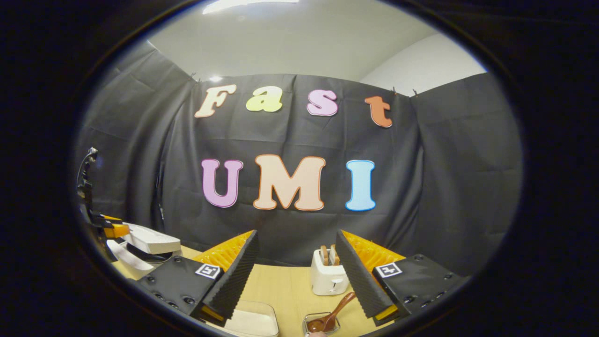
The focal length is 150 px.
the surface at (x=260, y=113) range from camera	0.854 m.
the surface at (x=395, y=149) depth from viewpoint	0.841 m.
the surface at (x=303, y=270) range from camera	0.603 m.
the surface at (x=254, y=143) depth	0.817 m.
